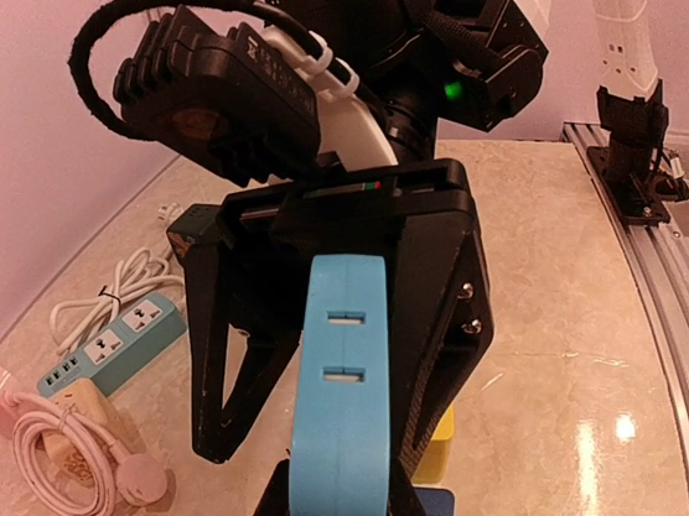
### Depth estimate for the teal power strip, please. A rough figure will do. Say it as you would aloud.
Thirty-eight centimetres.

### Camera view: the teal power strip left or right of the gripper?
Left.

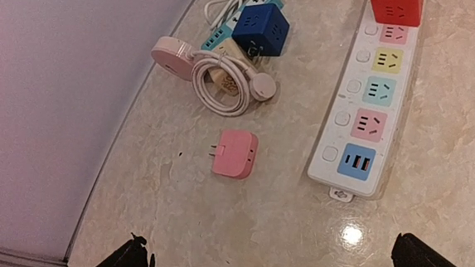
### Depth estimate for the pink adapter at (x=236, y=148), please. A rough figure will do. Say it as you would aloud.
Thirty-nine centimetres.

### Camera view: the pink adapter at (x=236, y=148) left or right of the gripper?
Left.

